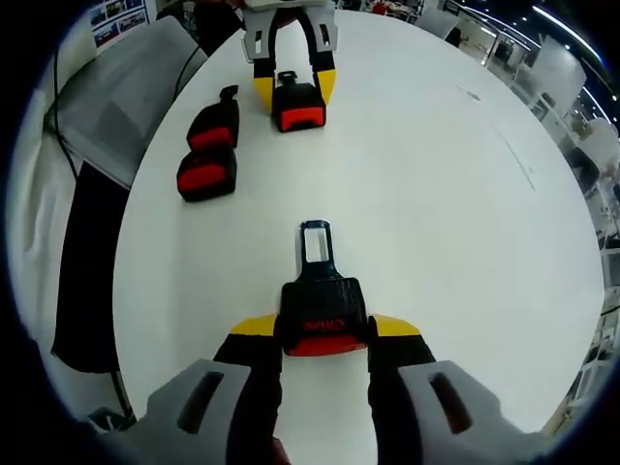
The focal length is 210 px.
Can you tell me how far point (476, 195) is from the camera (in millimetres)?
188

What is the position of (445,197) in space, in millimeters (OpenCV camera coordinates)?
(136, -35, 182)

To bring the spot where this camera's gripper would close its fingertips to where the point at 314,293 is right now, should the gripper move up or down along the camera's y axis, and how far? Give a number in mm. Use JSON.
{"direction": "up", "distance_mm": 24}

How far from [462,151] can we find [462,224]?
0.420 ft

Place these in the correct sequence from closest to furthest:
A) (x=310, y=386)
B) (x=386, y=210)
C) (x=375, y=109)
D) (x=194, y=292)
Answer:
(x=310, y=386)
(x=194, y=292)
(x=386, y=210)
(x=375, y=109)

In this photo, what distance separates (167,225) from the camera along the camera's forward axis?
0.16 meters

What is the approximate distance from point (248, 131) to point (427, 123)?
24.3 centimetres

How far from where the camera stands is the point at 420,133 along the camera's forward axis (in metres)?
0.22

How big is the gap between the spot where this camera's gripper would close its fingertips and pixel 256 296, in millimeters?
50

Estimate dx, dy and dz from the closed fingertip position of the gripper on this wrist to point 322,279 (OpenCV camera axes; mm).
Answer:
(1, -30, 5)

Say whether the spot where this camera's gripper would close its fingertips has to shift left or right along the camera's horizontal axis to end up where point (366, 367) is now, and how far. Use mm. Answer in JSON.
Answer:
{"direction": "right", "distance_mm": 33}

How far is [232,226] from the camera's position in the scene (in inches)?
6.24

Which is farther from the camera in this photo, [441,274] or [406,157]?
[406,157]

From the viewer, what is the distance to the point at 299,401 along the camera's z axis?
10.6 cm

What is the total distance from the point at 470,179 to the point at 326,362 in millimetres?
254

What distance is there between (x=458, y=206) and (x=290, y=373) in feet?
0.72

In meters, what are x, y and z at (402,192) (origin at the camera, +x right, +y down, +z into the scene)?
(0.083, -0.036, 0.180)

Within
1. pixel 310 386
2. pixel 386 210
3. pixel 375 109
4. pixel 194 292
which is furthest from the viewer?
pixel 375 109

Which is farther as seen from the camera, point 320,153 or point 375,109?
point 375,109

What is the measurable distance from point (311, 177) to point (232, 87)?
0.696ft

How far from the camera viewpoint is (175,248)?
0.15m

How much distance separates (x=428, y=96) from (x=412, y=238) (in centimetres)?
29.7

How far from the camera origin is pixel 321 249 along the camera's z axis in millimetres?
145

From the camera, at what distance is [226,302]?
13.4cm

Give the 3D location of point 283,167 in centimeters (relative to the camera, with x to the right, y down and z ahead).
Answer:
(-3.0, -6.0, 18.5)

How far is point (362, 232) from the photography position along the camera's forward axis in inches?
6.34

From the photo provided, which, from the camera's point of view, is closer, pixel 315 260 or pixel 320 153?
pixel 315 260
